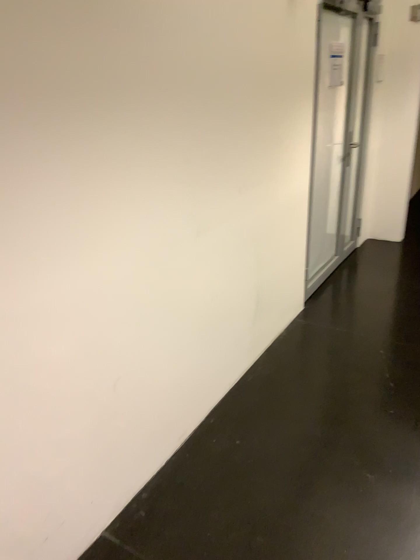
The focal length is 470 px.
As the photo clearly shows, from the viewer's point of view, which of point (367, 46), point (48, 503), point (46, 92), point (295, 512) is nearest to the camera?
point (46, 92)

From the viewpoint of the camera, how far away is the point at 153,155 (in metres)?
1.68

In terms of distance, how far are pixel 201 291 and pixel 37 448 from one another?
3.25 feet

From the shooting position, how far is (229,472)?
6.60 ft

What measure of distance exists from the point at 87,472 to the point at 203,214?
1.12 metres

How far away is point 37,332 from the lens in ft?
4.40

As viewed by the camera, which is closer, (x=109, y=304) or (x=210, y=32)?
(x=109, y=304)

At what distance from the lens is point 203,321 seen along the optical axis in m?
2.21

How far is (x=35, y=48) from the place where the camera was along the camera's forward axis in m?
1.18

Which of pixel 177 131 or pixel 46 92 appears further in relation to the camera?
pixel 177 131

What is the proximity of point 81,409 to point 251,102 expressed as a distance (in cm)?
160

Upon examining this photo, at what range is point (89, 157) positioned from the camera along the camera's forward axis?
1.41m

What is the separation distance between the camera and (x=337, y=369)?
2.70 m

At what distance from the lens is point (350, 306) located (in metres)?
3.44

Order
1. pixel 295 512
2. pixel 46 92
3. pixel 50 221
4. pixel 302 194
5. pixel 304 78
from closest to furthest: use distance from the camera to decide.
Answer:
1. pixel 46 92
2. pixel 50 221
3. pixel 295 512
4. pixel 304 78
5. pixel 302 194

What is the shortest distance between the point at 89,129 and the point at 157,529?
1.46 m

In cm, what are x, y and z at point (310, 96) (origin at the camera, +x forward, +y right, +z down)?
(302, 66, -115)

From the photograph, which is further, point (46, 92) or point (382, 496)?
point (382, 496)

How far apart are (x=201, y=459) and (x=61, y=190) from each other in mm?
1366

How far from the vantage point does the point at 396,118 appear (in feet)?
14.1

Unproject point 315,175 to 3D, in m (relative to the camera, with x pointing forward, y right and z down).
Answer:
(3.45, 0.79, -0.73)

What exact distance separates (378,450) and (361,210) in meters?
3.06

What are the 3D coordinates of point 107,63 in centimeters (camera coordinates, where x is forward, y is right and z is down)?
(140, -31, -63)
